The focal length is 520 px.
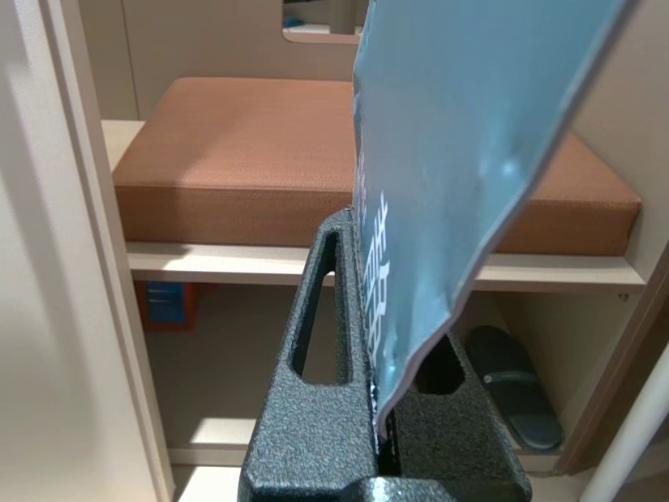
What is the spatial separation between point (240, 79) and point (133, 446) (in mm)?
679

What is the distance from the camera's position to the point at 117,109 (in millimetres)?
1034

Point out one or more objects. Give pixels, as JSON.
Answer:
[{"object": "sign", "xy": [460, 117]}]

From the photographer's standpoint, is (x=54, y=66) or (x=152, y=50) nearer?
(x=54, y=66)

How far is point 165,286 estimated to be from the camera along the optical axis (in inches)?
38.76

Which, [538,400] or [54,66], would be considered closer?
[54,66]

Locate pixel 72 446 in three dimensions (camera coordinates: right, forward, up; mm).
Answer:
(-356, 680, -265)

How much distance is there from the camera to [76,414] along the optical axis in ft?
2.112

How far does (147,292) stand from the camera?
3.251ft

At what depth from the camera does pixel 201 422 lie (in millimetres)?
879

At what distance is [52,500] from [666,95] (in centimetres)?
99.7

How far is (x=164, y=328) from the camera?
1.049 metres

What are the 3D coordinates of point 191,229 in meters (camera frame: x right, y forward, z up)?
(-0.189, 0.676, 0.029)

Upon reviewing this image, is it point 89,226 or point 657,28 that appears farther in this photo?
point 657,28

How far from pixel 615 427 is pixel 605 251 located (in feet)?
1.087

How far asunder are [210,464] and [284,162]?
53.9cm

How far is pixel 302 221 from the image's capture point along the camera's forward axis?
0.678 meters

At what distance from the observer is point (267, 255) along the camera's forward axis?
68.1 cm
